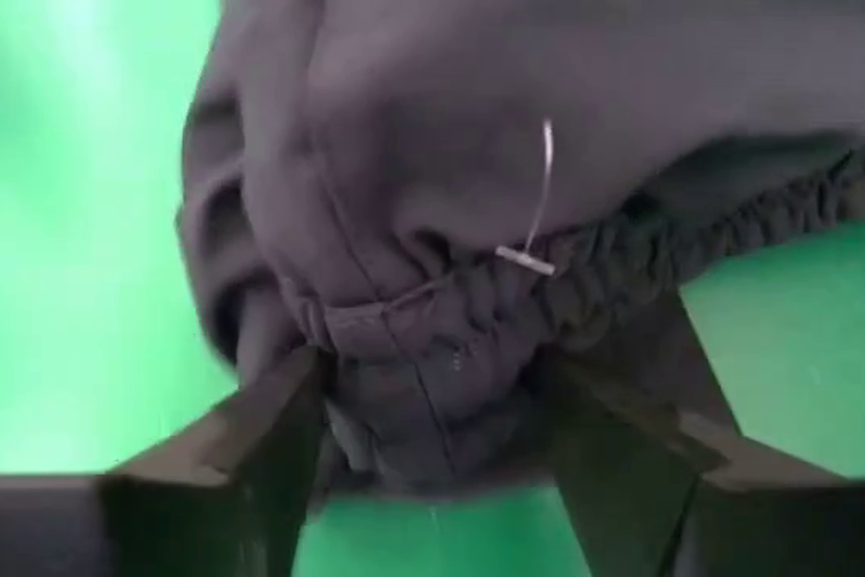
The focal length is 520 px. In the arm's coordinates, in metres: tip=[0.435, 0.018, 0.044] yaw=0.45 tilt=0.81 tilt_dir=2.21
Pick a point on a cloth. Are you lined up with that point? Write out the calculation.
Cloth: at (372, 104)
Going straight down, the gripper lands at: (424, 378)
Offset right in the picture ≈ -0.003 m
Offset up in the picture ≈ 0.039 m
Picture right, in the arm's axes = (cos(yaw), sin(yaw)) = (cos(0.45), sin(0.45)) = (0.900, 0.435)
Picture up, in the arm's axes = (-sin(yaw), cos(yaw)) = (-0.435, 0.900)
Move = offset right × picture right + offset up × picture up = -0.003 × (0.900, 0.435) + 0.039 × (-0.435, 0.900) = (-0.020, 0.034) m
Goal = tip + move = (0.435, 0.018) + (-0.020, 0.034) = (0.415, 0.052) m
Distance to move = √((-0.020)² + 0.034²) = 0.039 m
Lined up (within 0.02 m)? 0.039 ≥ 0.02, so no
